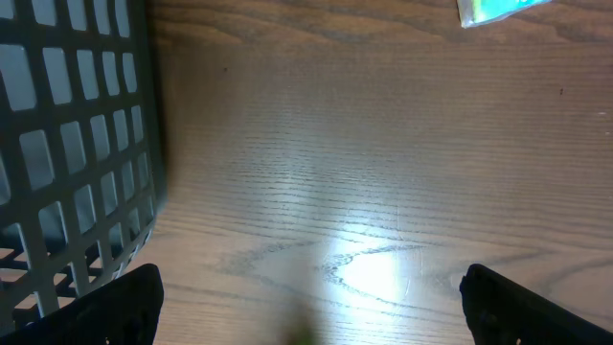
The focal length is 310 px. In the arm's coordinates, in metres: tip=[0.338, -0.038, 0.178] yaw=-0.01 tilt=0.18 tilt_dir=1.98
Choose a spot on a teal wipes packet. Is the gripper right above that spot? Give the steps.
Teal wipes packet: pixel (477, 15)
Going straight down, the gripper lands at: (323, 149)
Gap right in the picture: about 0.102 m
Gap up in the picture: about 0.102 m
Picture right, in the arm's axes = (cos(yaw), sin(yaw)) = (cos(-0.01), sin(-0.01)) = (1.000, -0.010)
Picture up, in the arm's axes = (-sin(yaw), cos(yaw)) = (0.010, 1.000)
Move = gap right * picture right + gap up * picture up = 0.102 * (1.000, -0.010) + 0.102 * (0.010, 1.000) = (0.103, 0.101) m
Goal = tip + move = (0.338, -0.038) + (0.103, 0.101) = (0.441, 0.063) m
Length of the move = sqrt(0.103^2 + 0.101^2) = 0.144 m
Lined up (within 0.02 m)? 0.144 >= 0.02, so no
